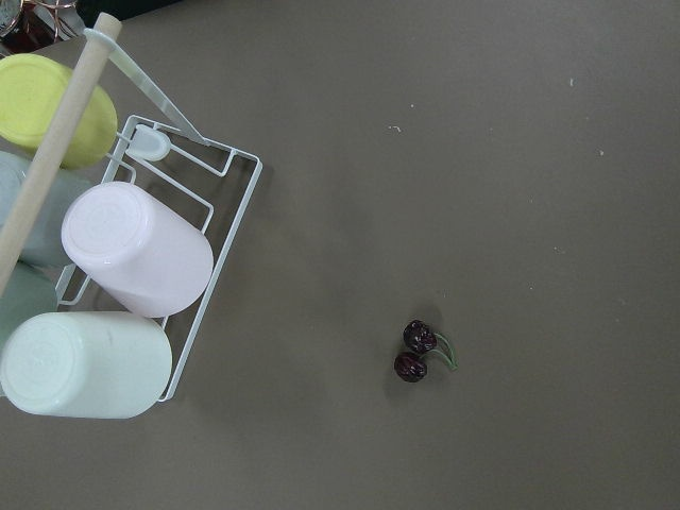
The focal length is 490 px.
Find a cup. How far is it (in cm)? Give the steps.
Position in the image: (138, 249)
Edges: (78, 199), (197, 297)
Size in pixels = √((197 − 78)² + (297 − 199)²) = 154 px
True size ≈ 9.8 cm
Depth = focal length × true size ÷ size in pixels = 490 × 9.8 ÷ 154 = 31.2 cm
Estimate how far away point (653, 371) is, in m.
0.410
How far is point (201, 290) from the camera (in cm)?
34.7
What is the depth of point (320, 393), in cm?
41.9
